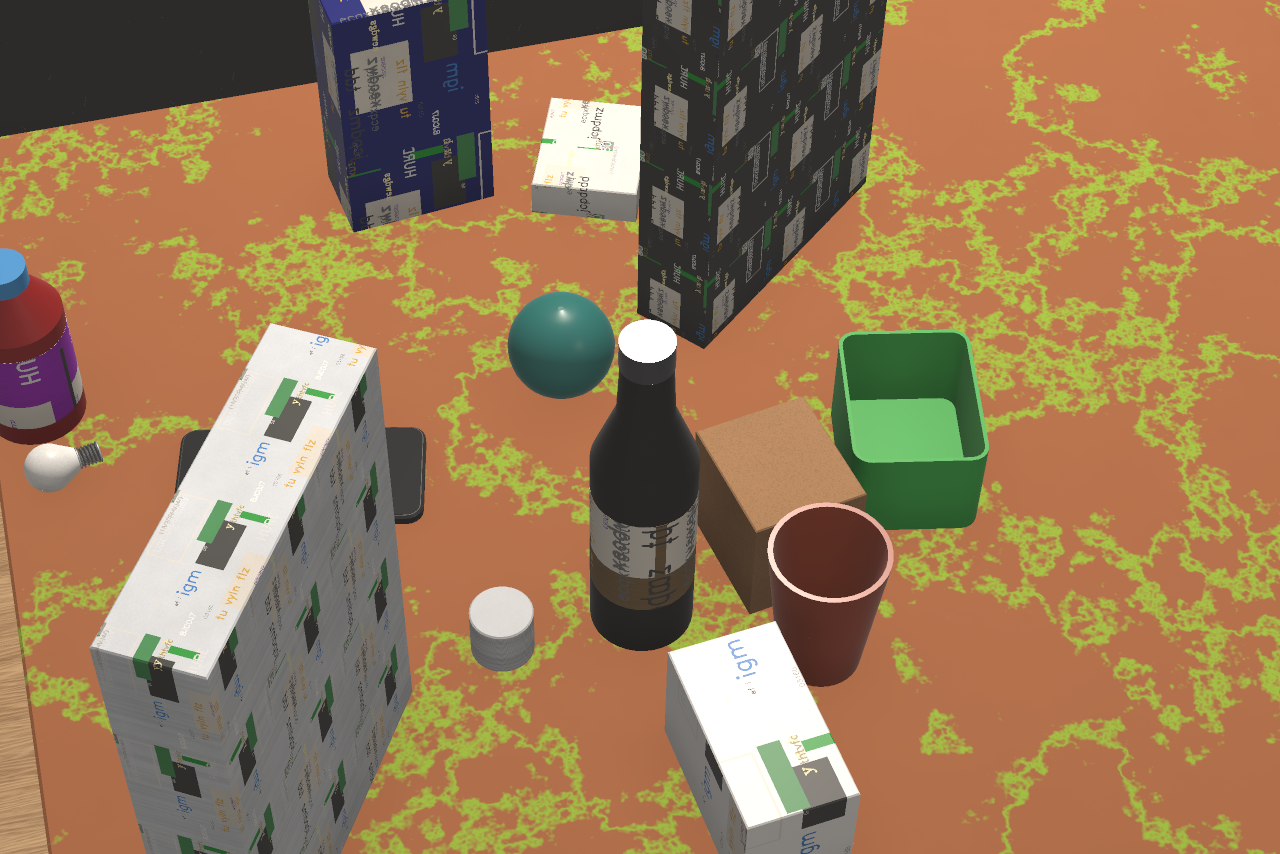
Measured from the camera, the bulb seen at (58, 464) is 143 cm away.
The distance between the lens and the box seen at (757, 748) is 125 cm.
The Euclidean distance from the spot at (788, 647) to the box seen at (757, 748) measures 11 cm.
From the viewpoint, the bin seen at (911, 419) is farther than the spot at (295, 792) by approximately 31 cm.
Along the camera's viewing axis, the spot at (201, 720) is 104 cm out.
The direct distance between the spot at (683, 704) and the bin seen at (911, 419) works out to 30 cm.
The actual distance between the spot at (410, 591) and the bulb seen at (58, 464) is close to 23 cm.
